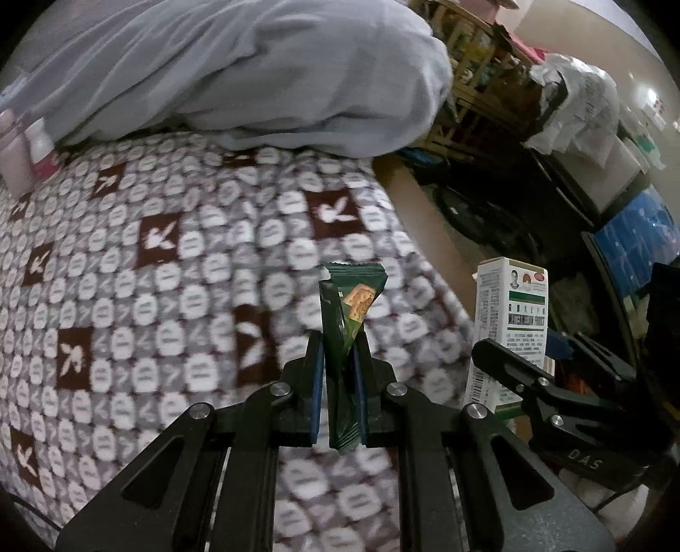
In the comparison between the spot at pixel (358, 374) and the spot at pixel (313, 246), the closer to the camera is the spot at pixel (358, 374).
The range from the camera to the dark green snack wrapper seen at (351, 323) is 102 millimetres.
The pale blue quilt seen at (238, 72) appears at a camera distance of 177 millimetres.
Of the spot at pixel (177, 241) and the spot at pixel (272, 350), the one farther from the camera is the spot at pixel (177, 241).
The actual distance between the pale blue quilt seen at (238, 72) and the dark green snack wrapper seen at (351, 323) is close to 244 millimetres.
